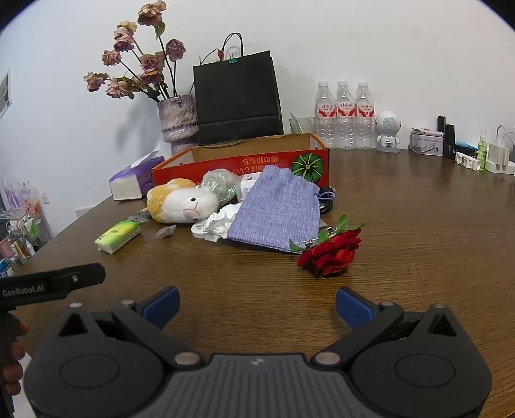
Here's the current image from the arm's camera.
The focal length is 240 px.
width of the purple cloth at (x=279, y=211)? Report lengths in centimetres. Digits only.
9.6
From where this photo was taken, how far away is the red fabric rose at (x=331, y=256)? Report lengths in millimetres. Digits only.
194
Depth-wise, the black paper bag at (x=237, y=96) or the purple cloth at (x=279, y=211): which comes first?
purple cloth
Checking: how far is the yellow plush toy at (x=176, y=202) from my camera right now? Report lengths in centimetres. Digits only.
32.1
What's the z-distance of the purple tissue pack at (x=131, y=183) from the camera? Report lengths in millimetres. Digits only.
492
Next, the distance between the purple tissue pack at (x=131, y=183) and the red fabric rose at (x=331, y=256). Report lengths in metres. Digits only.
0.481
